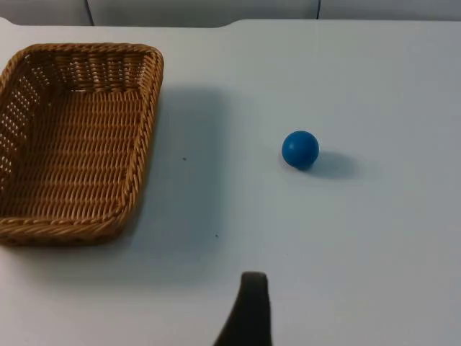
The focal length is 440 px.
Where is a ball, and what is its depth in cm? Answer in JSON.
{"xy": [300, 149], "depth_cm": 49.6}
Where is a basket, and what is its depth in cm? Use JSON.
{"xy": [73, 145], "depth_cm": 54.4}
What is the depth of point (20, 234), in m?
0.417
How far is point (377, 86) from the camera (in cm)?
62.3
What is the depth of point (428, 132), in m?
0.559
